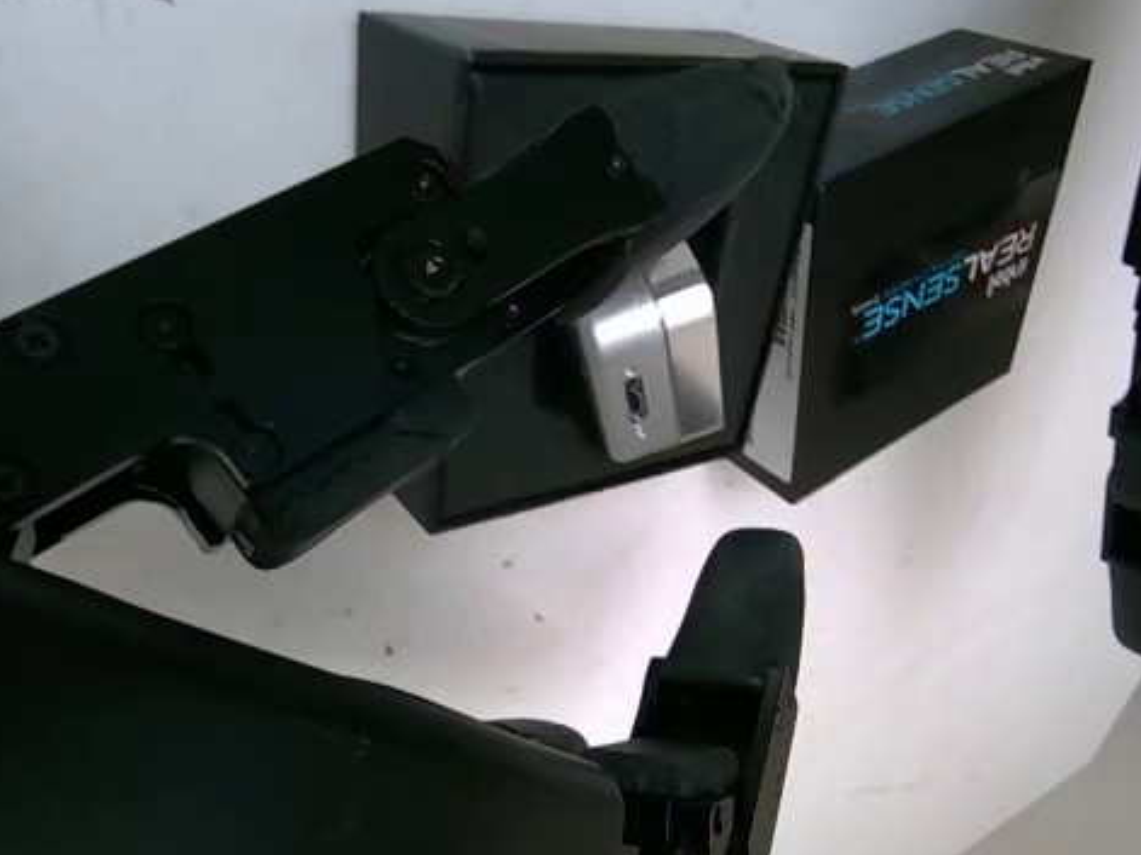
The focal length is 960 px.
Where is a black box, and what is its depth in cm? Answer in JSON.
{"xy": [943, 168], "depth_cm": 22.0}
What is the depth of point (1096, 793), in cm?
104.6
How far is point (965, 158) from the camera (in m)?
0.223
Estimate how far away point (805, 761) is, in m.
0.502
